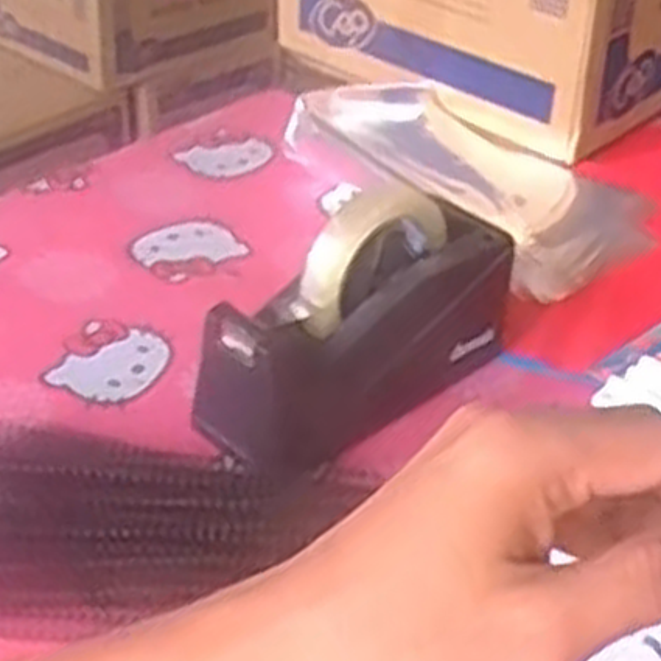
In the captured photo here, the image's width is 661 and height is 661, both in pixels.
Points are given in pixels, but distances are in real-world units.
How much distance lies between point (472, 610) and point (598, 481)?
45 millimetres

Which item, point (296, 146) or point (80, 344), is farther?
point (296, 146)

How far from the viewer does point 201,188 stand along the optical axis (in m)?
1.011

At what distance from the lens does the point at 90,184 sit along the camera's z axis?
99.3 cm

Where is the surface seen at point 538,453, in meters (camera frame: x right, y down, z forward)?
(0.050, 0.030, 0.300)

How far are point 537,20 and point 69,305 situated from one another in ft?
1.491

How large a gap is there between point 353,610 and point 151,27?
87.68 inches

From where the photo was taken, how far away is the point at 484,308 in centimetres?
76.7

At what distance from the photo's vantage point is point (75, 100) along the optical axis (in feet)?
7.256

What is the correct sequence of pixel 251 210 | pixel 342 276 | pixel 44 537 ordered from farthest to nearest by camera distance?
pixel 251 210
pixel 342 276
pixel 44 537

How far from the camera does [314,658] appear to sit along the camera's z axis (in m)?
0.293

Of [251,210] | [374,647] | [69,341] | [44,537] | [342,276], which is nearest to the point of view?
[374,647]

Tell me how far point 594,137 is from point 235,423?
0.505 metres

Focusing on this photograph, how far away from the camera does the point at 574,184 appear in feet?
3.521

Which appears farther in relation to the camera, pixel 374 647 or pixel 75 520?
pixel 75 520

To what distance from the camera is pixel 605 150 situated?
3.510 feet

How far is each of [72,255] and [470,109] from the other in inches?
15.97

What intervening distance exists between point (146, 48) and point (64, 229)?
1.547m

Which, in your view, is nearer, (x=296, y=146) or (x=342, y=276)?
(x=342, y=276)

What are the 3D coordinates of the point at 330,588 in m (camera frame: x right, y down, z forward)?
(0.000, 0.063, 0.303)

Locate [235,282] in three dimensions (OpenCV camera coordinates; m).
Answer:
(-0.068, -0.035, 0.897)

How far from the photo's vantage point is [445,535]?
29.4cm

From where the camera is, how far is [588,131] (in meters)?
1.055
